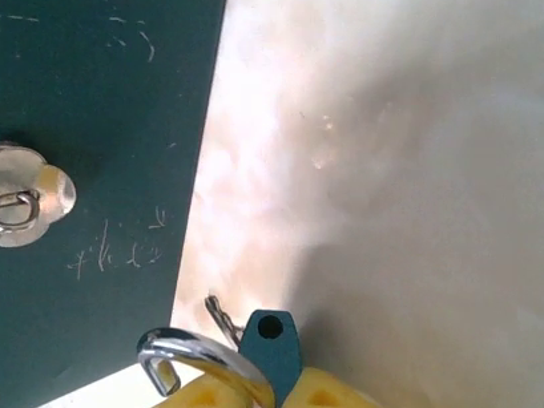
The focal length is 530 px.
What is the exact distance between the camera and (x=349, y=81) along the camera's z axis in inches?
3.22

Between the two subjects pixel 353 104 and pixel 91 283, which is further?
pixel 91 283

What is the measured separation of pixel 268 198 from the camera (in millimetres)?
105

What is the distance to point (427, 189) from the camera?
75 mm

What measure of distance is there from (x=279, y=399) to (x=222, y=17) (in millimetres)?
71

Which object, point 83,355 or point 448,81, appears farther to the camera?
point 83,355

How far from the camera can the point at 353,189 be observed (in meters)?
0.087

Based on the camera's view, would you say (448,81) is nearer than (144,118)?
Yes

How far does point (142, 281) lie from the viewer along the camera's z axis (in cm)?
13.3

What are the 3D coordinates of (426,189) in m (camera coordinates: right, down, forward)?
(0.022, -0.002, 0.075)

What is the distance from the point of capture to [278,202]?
0.103 metres

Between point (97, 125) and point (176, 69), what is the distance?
0.019 metres

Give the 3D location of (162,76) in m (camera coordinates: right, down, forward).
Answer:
(-0.021, -0.025, 0.100)

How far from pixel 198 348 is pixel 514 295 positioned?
4.6cm

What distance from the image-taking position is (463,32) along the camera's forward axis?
0.066 m

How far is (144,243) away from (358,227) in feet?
0.193

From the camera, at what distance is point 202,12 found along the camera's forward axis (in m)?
0.098
